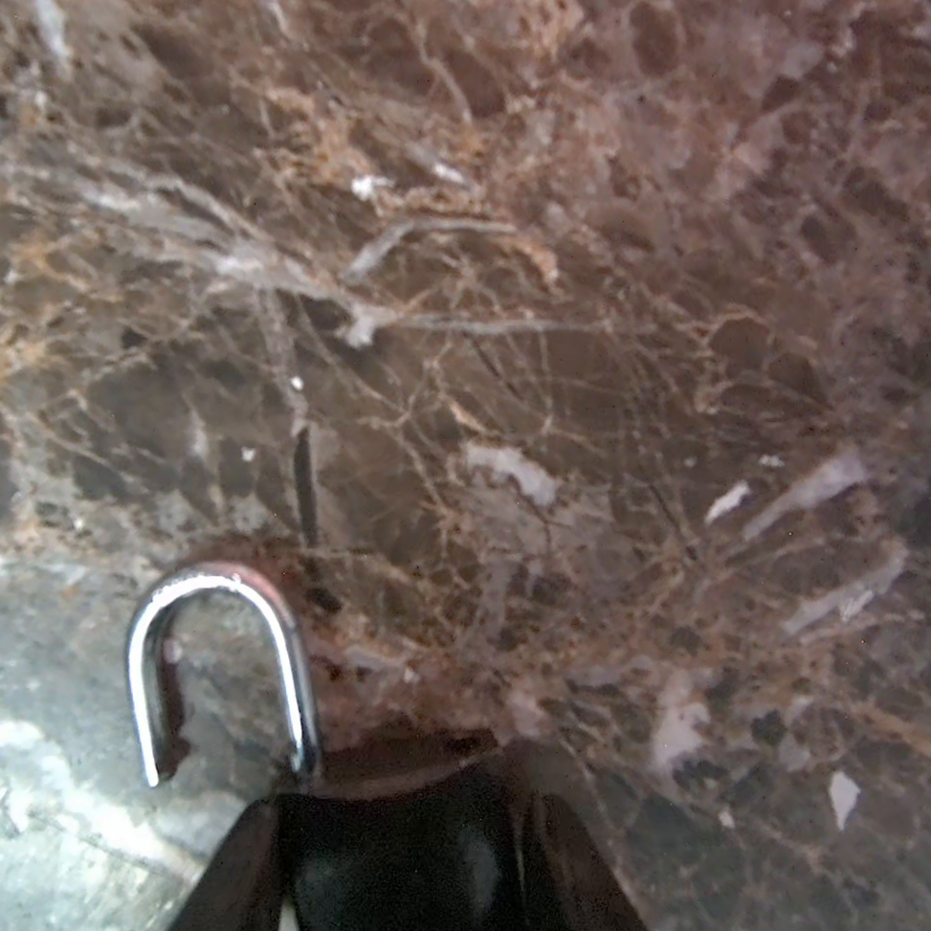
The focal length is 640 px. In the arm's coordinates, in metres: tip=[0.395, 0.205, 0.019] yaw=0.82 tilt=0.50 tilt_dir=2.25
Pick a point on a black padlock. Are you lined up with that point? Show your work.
Black padlock: pixel (410, 840)
Where the gripper would land: (392, 833)
Offset right in the image: about 0.001 m
Offset up in the image: about 0.004 m
Image right, in the arm's axes = (cos(yaw), sin(yaw)) = (cos(0.82), sin(0.82)) = (0.682, 0.731)
Image up, in the arm's axes = (-sin(yaw), cos(yaw)) = (-0.731, 0.682)
Move = offset right * image right + offset up * image up = 0.001 * (0.682, 0.731) + 0.004 * (-0.731, 0.682) = (-0.002, 0.003) m
New position = tip + move = (0.395, 0.205) + (-0.002, 0.003) = (0.393, 0.208) m
Distance to move = sqrt((-0.002)^2 + 0.003^2) = 0.004 m
Lined up (within 0.02 m)? 0.004 < 0.02, so yes
